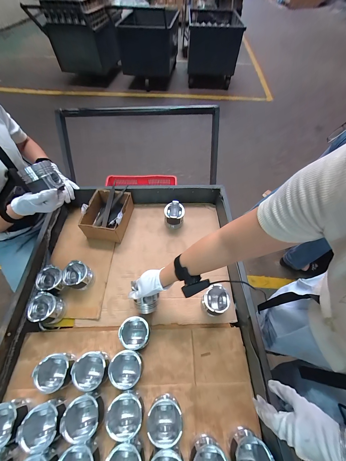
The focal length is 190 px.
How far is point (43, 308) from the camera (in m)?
0.56
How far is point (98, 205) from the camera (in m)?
0.74
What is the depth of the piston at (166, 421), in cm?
47.4
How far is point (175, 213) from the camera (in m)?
0.77
